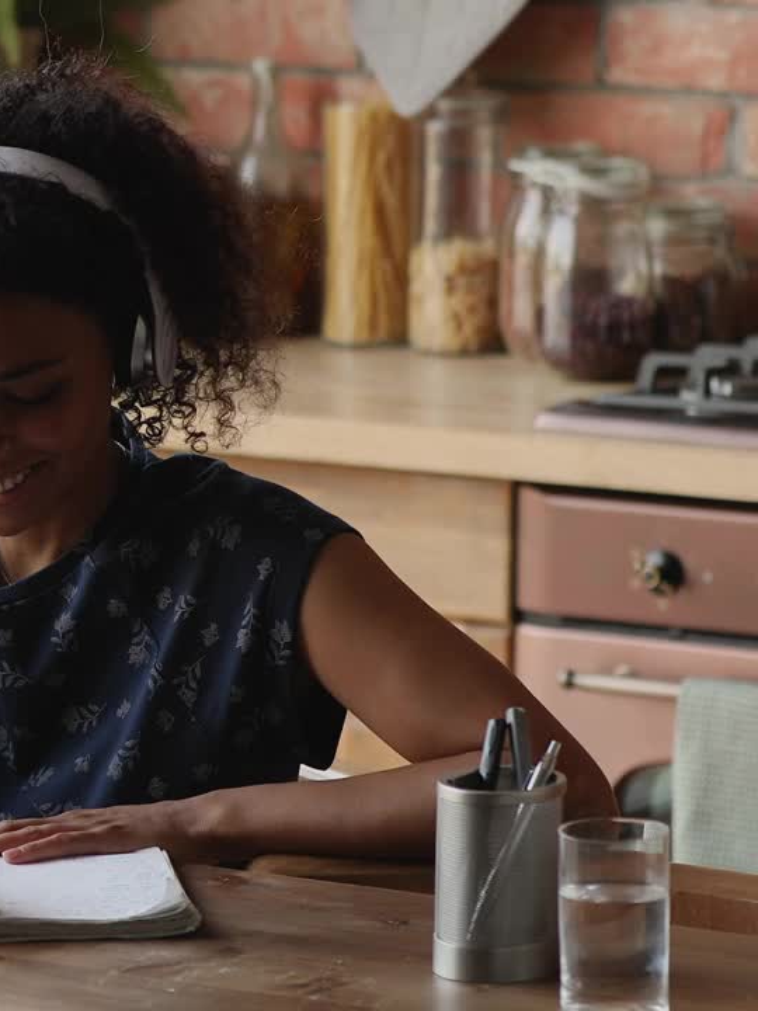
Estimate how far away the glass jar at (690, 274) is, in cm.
443.7
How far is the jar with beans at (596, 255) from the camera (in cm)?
442.1
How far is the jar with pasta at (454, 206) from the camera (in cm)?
478.1
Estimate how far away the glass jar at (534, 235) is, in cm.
453.4
